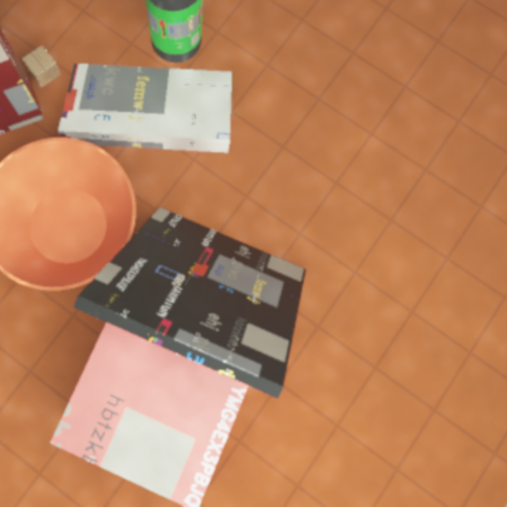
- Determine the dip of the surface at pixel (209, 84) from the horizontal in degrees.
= 21
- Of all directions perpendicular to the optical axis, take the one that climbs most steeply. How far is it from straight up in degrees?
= 78
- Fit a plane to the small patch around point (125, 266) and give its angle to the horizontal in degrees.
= 54
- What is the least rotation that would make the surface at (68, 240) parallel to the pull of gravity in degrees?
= 90
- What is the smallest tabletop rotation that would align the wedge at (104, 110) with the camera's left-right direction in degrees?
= 2
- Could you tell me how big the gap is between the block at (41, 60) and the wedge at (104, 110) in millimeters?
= 10
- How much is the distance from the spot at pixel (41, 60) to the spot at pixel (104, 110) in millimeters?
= 68
